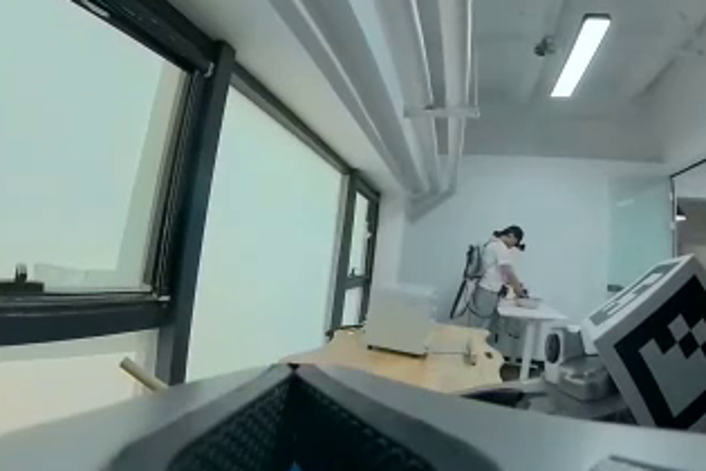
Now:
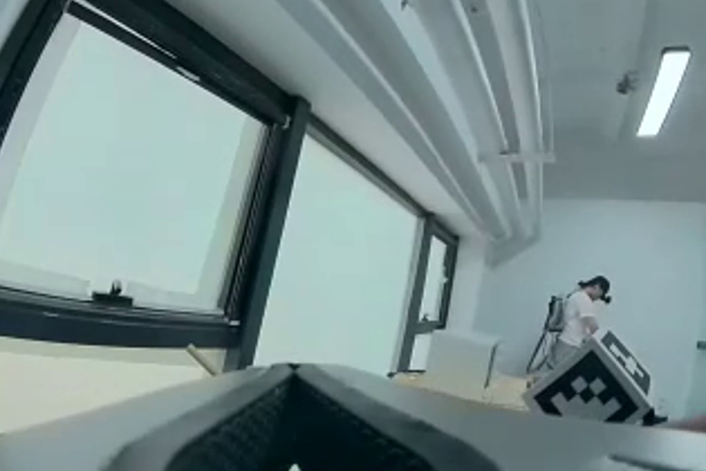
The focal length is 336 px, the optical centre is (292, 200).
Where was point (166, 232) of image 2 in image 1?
[76, 200]
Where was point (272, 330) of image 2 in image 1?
[206, 303]
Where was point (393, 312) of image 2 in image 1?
[323, 270]
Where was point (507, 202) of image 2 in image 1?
[427, 158]
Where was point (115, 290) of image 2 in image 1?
[20, 276]
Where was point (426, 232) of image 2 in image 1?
[351, 188]
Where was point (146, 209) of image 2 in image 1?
[50, 174]
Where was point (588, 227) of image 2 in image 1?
[501, 182]
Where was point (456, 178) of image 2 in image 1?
[380, 133]
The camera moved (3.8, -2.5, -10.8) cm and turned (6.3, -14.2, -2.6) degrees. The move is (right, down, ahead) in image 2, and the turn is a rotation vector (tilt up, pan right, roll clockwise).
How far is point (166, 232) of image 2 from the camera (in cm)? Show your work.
In image 1: (76, 200)
Lens distortion: too large to triangulate
Depth ≈ 99.8 cm
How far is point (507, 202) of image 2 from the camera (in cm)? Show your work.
In image 1: (427, 158)
Lens distortion: too large to triangulate
Depth ≈ 265.7 cm
